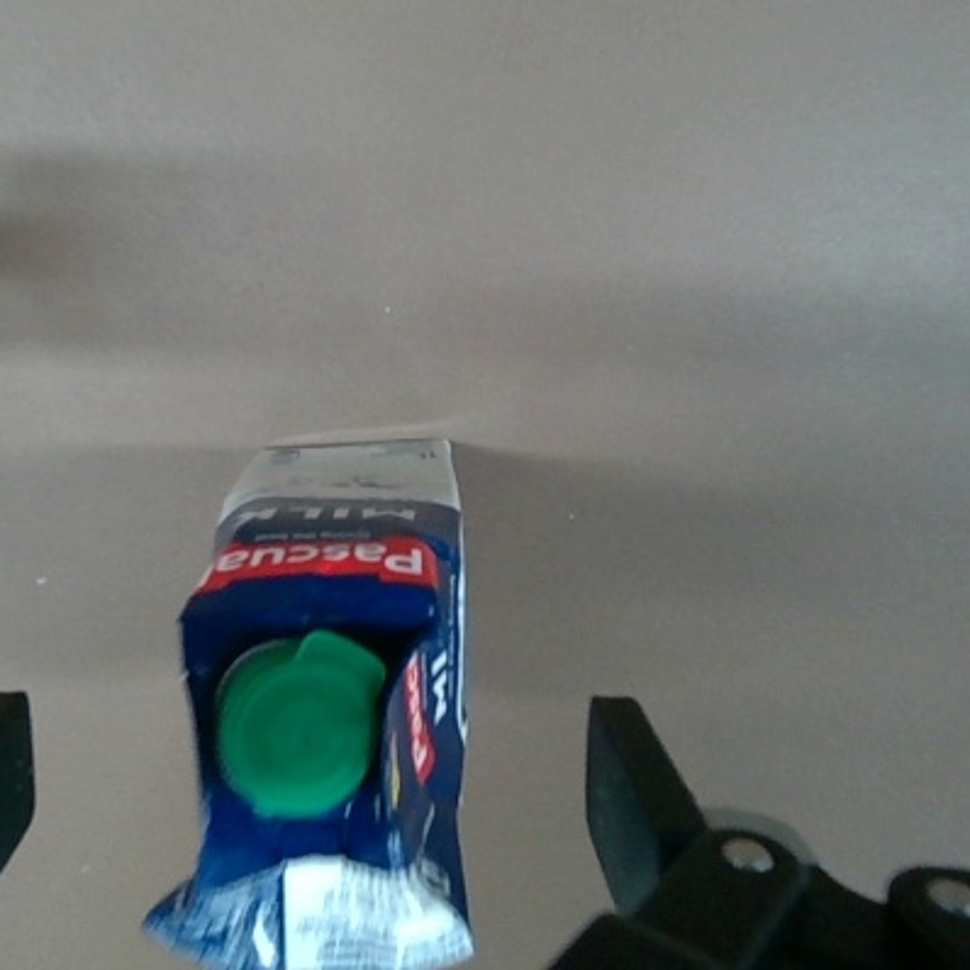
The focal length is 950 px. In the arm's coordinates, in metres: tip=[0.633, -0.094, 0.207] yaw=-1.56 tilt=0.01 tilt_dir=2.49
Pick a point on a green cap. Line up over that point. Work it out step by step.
Green cap: pixel (293, 722)
Going straight down, the gripper lands at: (313, 723)
Gap right in the picture ≈ -0.004 m
Gap up in the picture ≈ 0.001 m
Picture right, in the arm's axes = (cos(yaw), sin(yaw)) = (cos(-1.56), sin(-1.56)) = (0.011, -1.000)
Picture up, in the arm's axes = (-sin(yaw), cos(yaw)) = (1.000, 0.011)
Move = gap right · picture right + gap up · picture up = -0.004 · (0.011, -1.000) + 0.001 · (1.000, 0.011) = (0.001, 0.004) m
Goal = tip + move = (0.633, -0.094) + (0.001, 0.004) = (0.634, -0.090) m
Distance to move = √(0.001² + 0.004²) = 0.004 m
Already lined up (within 0.02 m)? 0.004 < 0.02, so yes
